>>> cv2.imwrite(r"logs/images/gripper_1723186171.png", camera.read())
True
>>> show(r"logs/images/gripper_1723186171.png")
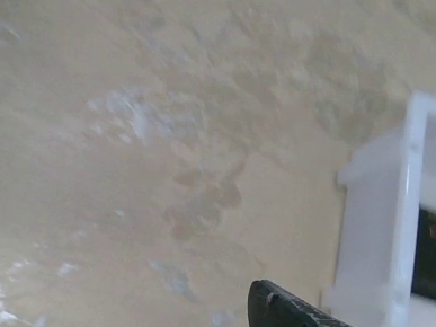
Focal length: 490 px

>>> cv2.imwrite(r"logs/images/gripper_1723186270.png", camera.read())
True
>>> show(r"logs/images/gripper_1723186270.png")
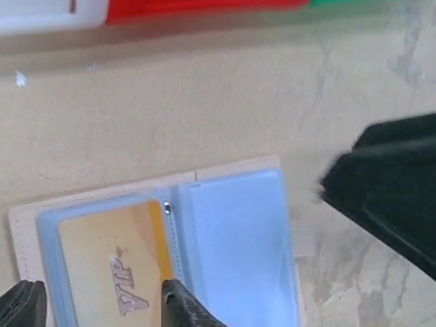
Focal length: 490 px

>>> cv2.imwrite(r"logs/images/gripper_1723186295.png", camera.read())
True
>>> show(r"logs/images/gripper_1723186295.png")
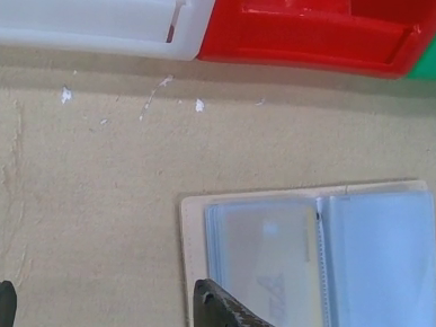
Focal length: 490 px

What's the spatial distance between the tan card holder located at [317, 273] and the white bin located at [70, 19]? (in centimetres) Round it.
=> 18 centimeters
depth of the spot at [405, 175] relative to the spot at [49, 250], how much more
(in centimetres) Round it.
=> 10 centimeters
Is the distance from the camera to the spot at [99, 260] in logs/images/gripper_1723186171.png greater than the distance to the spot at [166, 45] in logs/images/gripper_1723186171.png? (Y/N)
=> N
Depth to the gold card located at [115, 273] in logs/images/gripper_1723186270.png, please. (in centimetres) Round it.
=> 23 centimeters
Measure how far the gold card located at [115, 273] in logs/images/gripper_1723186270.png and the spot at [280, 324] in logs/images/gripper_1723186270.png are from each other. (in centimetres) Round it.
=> 10 centimeters
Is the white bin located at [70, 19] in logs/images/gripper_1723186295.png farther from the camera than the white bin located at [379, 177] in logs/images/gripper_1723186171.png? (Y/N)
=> N
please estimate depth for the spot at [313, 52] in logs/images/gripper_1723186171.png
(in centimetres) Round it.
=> 40 centimeters
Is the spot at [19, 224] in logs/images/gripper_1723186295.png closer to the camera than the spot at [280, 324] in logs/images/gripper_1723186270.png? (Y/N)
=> Y
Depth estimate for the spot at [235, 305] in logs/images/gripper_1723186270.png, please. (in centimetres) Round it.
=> 26 centimeters
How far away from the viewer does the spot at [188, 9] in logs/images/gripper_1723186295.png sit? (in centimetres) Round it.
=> 22 centimeters
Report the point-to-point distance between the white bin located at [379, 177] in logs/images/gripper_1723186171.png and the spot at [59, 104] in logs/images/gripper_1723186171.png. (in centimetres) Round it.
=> 22 centimeters
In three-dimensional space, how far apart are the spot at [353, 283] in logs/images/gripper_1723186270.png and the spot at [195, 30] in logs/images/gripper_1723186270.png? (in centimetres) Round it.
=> 19 centimeters
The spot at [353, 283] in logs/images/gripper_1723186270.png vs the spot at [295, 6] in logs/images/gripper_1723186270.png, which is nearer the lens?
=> the spot at [295, 6] in logs/images/gripper_1723186270.png
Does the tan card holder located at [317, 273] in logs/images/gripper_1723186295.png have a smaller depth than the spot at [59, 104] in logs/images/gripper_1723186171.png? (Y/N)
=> Y
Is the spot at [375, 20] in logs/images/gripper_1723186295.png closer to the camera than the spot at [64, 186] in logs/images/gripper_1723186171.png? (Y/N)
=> Y
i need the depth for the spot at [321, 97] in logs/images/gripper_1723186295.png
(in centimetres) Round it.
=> 30 centimeters
